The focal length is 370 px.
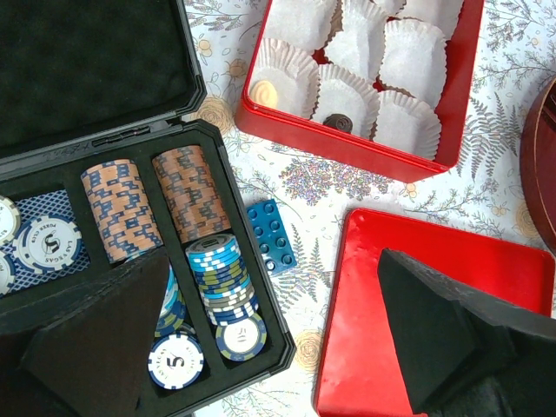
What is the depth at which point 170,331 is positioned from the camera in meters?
0.281

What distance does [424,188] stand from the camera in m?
0.392

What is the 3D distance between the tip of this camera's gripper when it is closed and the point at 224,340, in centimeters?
16.3

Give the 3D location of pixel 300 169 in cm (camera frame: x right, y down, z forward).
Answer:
(2.2, -3.8, 36.5)

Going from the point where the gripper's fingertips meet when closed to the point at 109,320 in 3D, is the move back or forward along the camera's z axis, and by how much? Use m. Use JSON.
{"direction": "back", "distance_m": 0.053}

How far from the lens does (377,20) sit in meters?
0.383

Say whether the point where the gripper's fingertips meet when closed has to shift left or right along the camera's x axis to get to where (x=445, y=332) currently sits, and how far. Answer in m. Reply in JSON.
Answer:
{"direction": "right", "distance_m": 0.043}

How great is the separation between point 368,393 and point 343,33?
35.2 centimetres

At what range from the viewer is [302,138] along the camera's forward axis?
0.334 metres

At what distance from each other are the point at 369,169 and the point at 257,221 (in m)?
0.129

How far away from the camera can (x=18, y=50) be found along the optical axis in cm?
24.9

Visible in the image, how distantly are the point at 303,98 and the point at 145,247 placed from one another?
205 millimetres

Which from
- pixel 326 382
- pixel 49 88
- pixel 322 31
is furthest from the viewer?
pixel 322 31

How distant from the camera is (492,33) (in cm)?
43.5

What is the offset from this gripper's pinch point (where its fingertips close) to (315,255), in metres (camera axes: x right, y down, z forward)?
(0.038, 0.025, 0.210)

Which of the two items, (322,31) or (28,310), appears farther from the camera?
(322,31)

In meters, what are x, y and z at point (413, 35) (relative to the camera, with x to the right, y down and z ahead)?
(0.144, -0.184, 0.394)

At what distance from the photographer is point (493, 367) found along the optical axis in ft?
0.237

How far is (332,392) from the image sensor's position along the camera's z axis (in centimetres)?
34.7

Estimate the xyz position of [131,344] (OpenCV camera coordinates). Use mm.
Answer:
(-44, 41, 111)

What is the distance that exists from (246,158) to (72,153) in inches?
5.75

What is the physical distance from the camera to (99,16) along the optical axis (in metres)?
0.255

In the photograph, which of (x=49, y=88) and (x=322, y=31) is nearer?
(x=49, y=88)

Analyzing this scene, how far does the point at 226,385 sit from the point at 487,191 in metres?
0.336

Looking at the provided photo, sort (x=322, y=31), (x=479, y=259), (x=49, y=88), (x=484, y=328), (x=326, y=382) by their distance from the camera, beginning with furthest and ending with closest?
(x=479, y=259) → (x=322, y=31) → (x=326, y=382) → (x=49, y=88) → (x=484, y=328)

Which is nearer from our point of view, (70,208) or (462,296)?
(462,296)

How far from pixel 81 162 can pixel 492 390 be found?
0.935 feet
